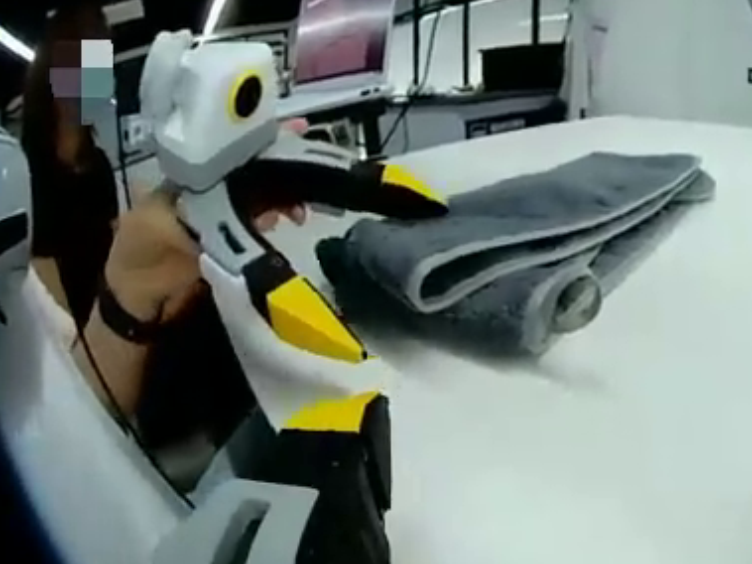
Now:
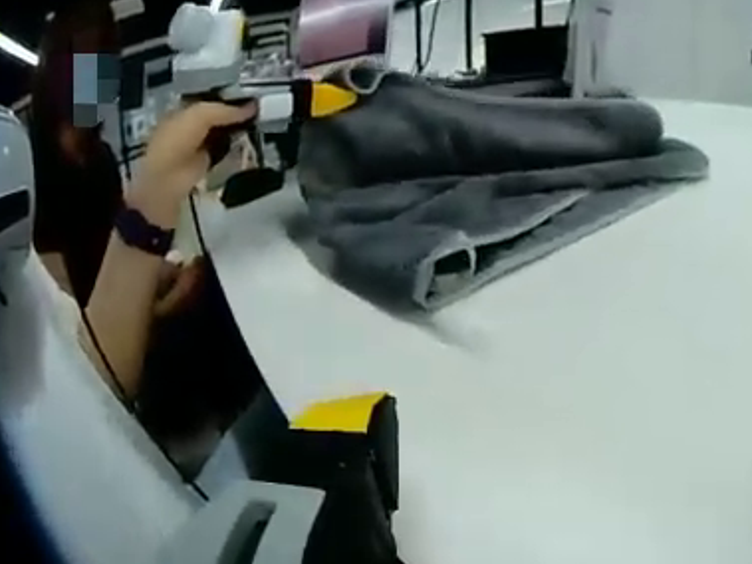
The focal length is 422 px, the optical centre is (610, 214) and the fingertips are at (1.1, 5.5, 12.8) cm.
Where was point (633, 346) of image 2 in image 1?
[643, 376]
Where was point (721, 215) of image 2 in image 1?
[726, 237]
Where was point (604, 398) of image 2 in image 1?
[611, 429]
